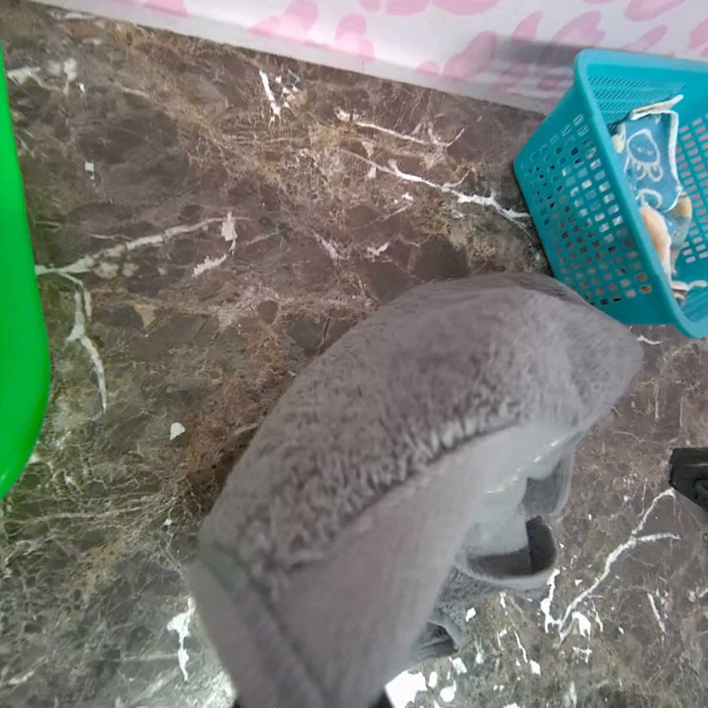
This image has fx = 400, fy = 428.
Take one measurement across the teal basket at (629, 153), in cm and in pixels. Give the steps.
Physical size: about 26.2 cm
Edges: (587, 51), (706, 334)
Size in the image = sqrt((706 - 587)^2 + (334 - 51)^2) = 307 px
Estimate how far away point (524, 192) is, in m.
0.450
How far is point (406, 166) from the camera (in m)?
0.388
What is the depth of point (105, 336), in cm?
24.9
